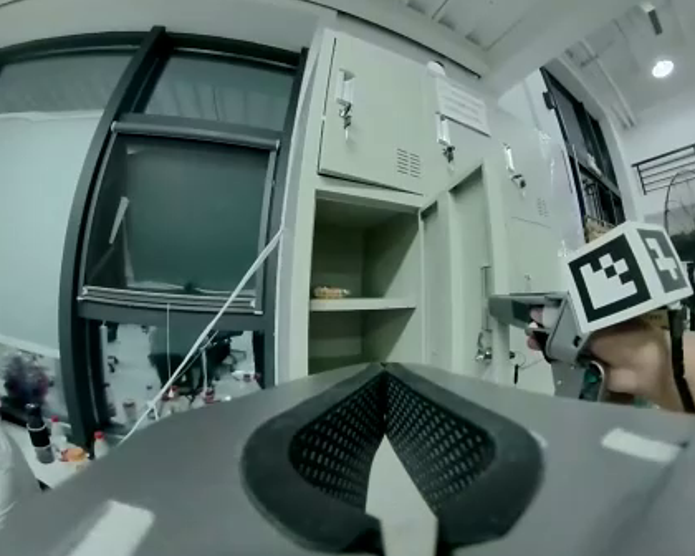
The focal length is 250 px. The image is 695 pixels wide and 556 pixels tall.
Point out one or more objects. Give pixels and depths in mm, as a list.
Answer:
- shelf (359, 303): 501 mm

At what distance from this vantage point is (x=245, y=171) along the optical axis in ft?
3.733

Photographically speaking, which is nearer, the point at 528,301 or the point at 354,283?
the point at 528,301

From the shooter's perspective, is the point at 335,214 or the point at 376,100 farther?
the point at 335,214

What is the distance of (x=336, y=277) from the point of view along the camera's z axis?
897 mm

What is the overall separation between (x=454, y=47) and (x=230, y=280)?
1913 millimetres

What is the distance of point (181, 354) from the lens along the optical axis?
1.046 meters

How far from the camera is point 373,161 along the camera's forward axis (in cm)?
48.6

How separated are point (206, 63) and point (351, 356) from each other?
1792 mm

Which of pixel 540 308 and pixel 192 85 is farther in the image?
pixel 192 85

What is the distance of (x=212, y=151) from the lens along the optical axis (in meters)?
1.087

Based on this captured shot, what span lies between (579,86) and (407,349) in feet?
17.992

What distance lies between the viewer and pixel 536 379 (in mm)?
632

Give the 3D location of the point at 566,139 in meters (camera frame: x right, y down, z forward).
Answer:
(2.767, -1.739, 2.143)

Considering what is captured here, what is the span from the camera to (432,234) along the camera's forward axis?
0.502 metres

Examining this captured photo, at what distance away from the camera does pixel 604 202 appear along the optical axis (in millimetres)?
2546

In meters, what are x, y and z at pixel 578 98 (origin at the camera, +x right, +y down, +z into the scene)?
(4.163, -3.269, 2.677)

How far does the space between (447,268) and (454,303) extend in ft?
0.214
